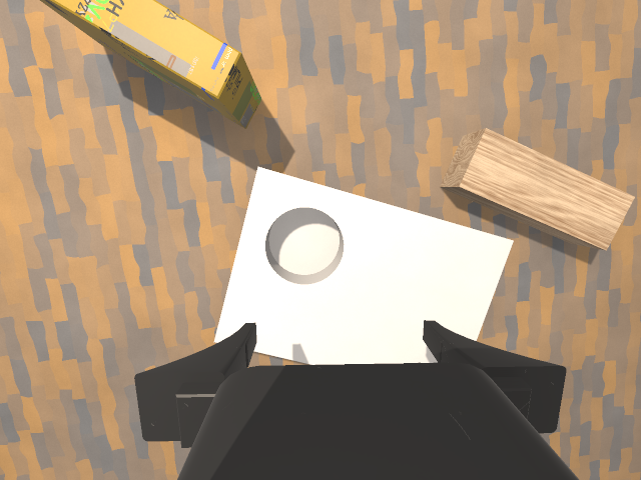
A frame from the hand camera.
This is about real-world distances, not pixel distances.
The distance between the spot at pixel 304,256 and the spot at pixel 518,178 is 5.7 inches.
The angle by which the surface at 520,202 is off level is 0°.
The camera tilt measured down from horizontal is 80°.
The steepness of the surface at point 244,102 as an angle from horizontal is 90°.
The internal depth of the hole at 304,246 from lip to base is 0.9 inches.
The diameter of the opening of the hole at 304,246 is 1.9 inches.
